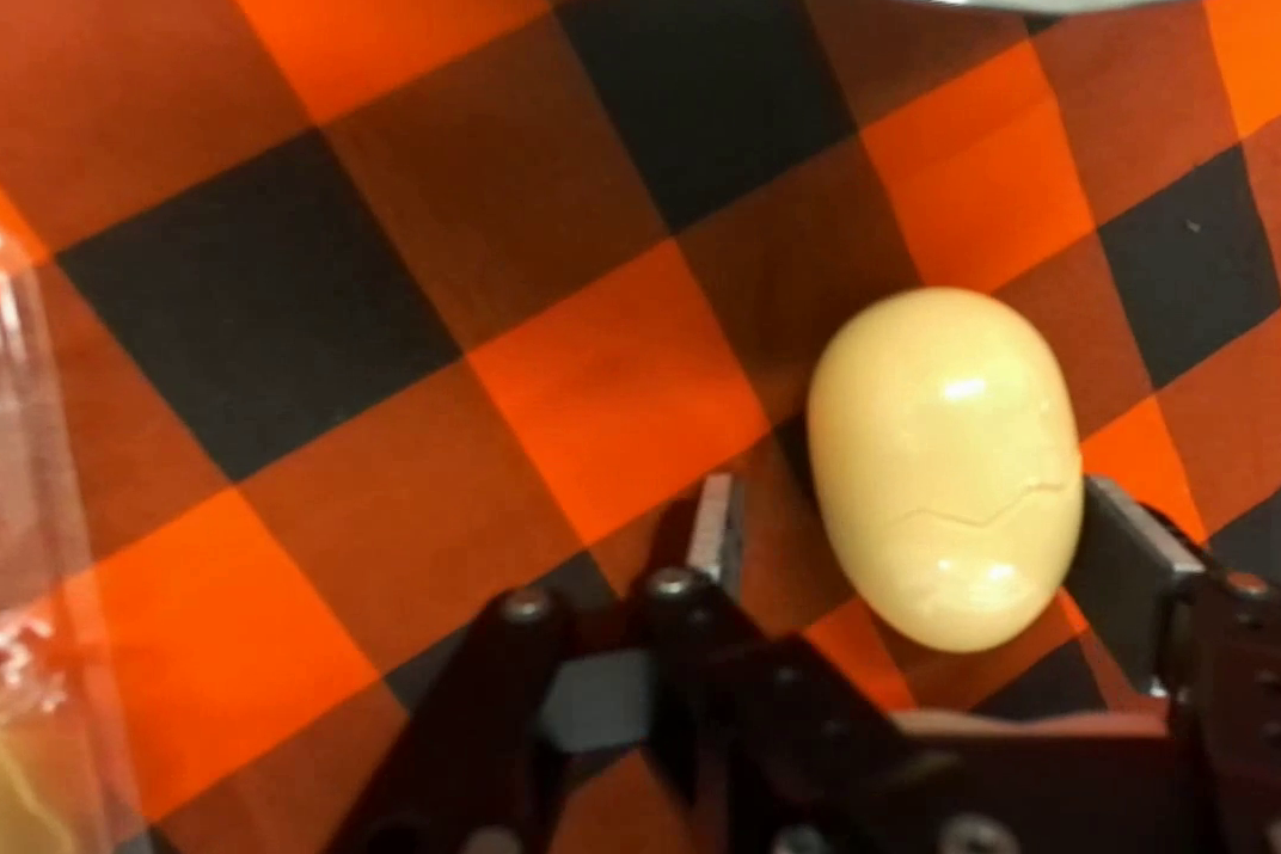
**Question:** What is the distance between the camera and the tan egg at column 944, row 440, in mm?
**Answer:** 132 mm

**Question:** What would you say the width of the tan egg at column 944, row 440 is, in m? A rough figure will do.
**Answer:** 0.04 m

